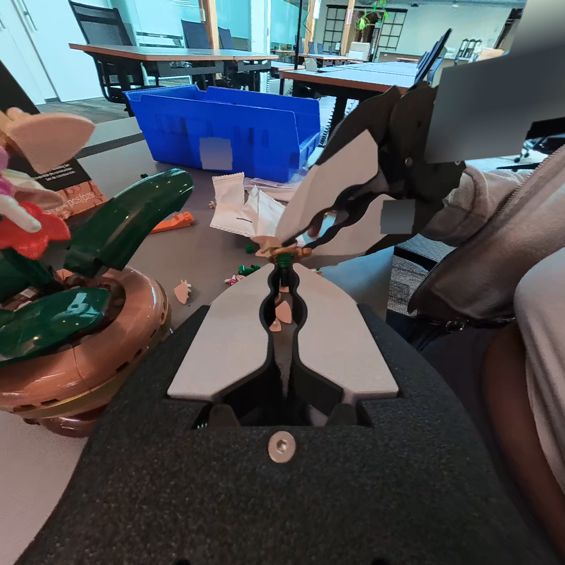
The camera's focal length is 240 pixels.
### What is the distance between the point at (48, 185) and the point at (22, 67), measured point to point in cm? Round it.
522 centimeters

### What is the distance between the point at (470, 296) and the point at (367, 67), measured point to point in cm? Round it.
281 centimeters

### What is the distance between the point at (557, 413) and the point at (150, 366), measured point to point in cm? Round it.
22 centimeters

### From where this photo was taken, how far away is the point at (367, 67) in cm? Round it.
218 centimeters

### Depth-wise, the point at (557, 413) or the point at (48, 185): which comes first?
The point at (557, 413)

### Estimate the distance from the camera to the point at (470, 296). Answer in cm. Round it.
29 centimeters

